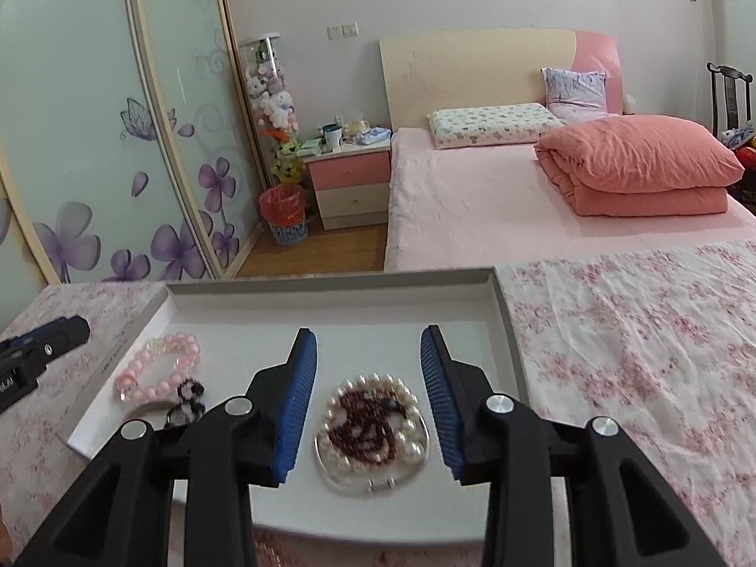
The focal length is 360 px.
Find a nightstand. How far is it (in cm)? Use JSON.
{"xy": [352, 177], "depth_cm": 190.2}
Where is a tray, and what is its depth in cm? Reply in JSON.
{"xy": [368, 321], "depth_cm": 29.4}
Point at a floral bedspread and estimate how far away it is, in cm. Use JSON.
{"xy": [624, 335], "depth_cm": 22.2}
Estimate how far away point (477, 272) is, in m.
0.282
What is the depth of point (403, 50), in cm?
179.2
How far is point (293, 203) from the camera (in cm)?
191.8
